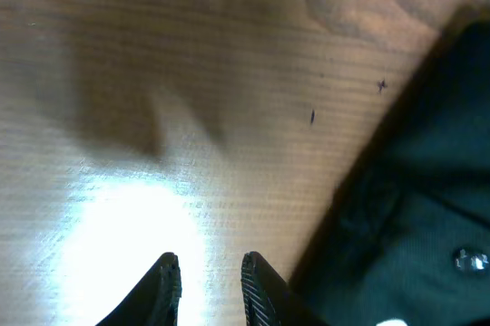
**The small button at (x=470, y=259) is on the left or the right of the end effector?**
right

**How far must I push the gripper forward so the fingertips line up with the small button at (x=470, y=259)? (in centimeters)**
approx. 3.8 cm

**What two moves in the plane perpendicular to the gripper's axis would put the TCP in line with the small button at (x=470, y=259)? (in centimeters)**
12.9 cm to the right, 3.4 cm down

